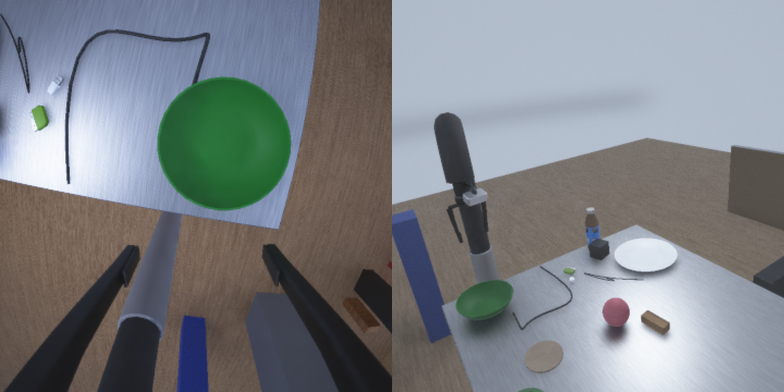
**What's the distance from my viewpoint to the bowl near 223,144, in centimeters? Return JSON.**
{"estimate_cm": 34}

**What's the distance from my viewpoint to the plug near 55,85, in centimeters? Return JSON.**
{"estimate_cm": 31}

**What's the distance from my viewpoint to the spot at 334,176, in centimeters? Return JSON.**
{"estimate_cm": 129}

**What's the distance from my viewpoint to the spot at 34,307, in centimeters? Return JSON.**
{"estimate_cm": 157}

